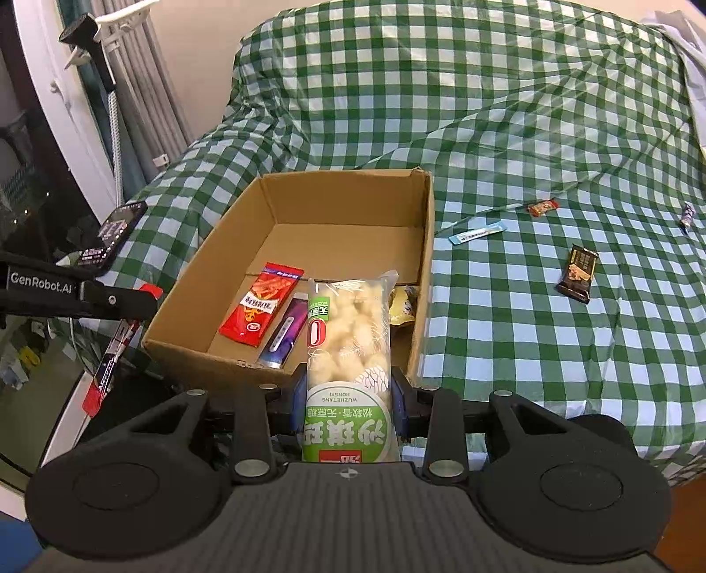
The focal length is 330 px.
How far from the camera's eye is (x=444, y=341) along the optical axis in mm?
397

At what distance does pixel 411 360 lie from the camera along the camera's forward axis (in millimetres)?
242

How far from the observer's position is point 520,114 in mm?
530

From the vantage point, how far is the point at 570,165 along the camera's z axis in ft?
1.730

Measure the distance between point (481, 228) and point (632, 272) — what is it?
0.287m

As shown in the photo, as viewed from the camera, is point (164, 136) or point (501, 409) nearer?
point (501, 409)

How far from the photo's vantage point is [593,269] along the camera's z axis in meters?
0.410

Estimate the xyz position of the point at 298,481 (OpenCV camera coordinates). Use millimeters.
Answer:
(-10, 35, 54)

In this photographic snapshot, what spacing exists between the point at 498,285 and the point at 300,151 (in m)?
0.532

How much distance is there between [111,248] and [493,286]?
54.4 centimetres

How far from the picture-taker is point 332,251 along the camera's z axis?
0.507m

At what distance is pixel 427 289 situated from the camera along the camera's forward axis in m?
0.298

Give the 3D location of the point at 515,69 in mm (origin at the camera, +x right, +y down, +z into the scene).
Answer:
(356, -484, 520)

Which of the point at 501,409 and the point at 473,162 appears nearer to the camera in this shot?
the point at 501,409

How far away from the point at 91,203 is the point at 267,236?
896mm

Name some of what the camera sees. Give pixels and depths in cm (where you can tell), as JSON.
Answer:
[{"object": "blue strip", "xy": [477, 233], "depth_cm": 52.1}, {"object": "gold packet", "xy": [403, 303], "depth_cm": 34.4}, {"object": "small red candy", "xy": [542, 206], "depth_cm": 52.8}, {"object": "open cardboard box", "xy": [423, 246]}, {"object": "dark bar", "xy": [578, 273], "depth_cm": 40.9}, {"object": "red snack bag", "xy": [260, 310], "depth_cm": 42.8}]

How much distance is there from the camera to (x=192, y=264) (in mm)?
378

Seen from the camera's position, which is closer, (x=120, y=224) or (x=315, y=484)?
(x=315, y=484)
